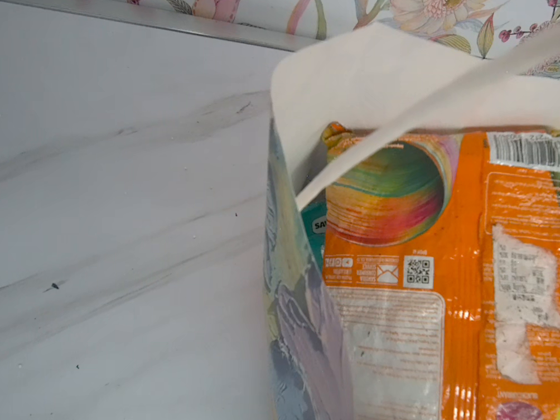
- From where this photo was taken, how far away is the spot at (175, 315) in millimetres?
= 339
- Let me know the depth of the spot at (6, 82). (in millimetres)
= 402
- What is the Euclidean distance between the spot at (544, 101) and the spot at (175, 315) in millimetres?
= 305
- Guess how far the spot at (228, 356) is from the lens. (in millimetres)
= 330
